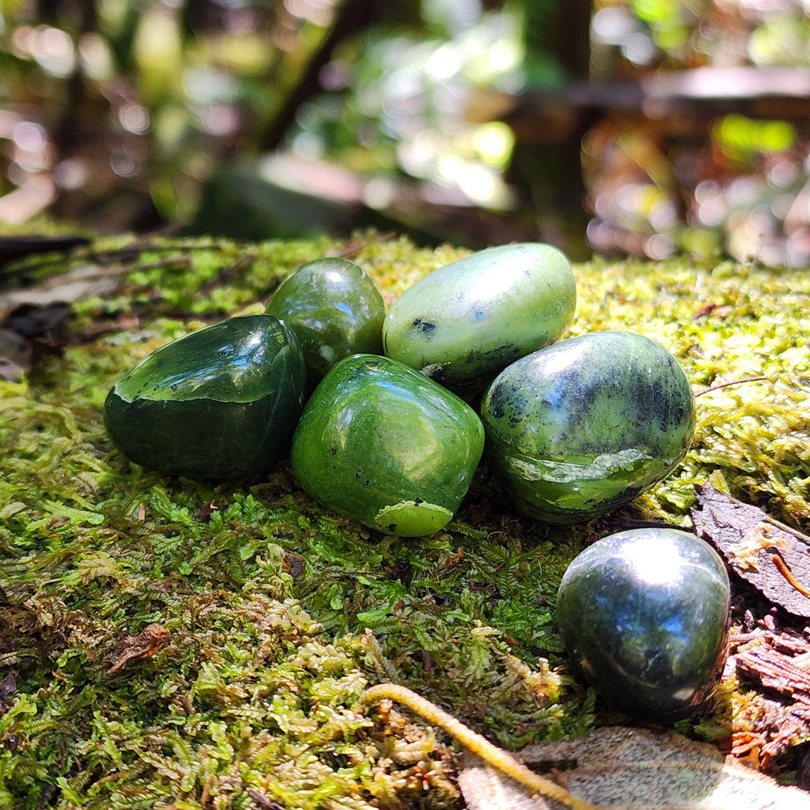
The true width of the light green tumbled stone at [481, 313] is 1.8 cm.
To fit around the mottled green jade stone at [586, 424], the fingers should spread 2.4 cm.
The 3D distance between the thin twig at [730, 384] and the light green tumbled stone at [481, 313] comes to 4.6 cm.
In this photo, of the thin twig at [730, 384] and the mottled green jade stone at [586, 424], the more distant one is the thin twig.
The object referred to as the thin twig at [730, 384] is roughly 1.2 cm long.
